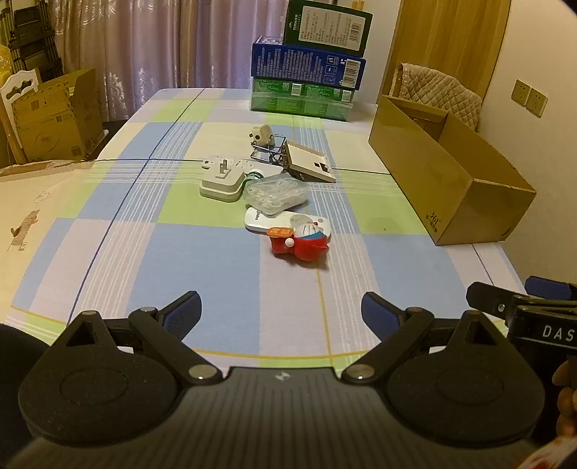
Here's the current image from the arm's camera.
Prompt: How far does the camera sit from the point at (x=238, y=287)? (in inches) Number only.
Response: 11.7

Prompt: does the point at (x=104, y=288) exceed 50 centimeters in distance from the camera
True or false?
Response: False

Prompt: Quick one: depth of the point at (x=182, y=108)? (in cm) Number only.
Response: 63.7

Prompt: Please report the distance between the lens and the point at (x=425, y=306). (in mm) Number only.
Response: 298

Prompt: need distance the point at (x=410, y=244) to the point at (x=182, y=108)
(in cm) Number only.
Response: 63.5

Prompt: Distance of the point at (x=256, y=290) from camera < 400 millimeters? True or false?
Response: True

